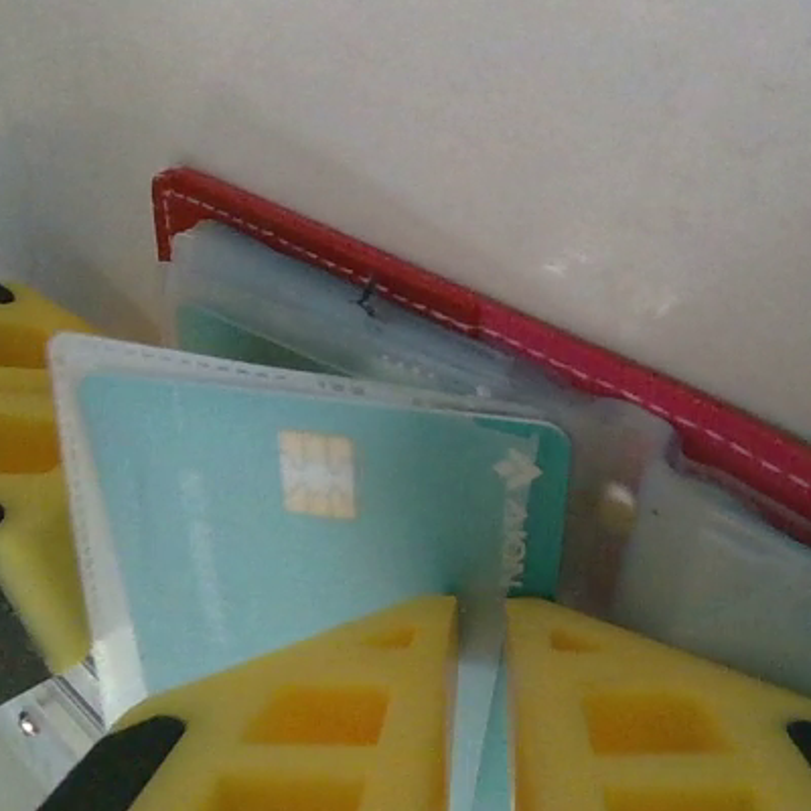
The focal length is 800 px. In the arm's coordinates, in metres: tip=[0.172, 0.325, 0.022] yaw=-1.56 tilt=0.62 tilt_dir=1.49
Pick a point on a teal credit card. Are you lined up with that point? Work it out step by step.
Teal credit card: at (335, 493)
Going straight down, the gripper lands at: (482, 633)
Error right in the picture ≈ -0.014 m
Error up in the picture ≈ 0.019 m
Picture right, in the arm's axes = (cos(yaw), sin(yaw)) = (cos(-1.56), sin(-1.56)) = (0.011, -1.000)
Picture up, in the arm's axes = (-sin(yaw), cos(yaw)) = (1.000, 0.011)
Move = error right × picture right + error up × picture up = -0.014 × (0.011, -1.000) + 0.019 × (1.000, 0.011) = (0.019, 0.014) m
New position = tip + move = (0.172, 0.325) + (0.019, 0.014) = (0.191, 0.339) m
Length of the move = √(0.019² + 0.014²) = 0.024 m
Lined up (within 0.02 m)? 0.024 ≥ 0.02, so no
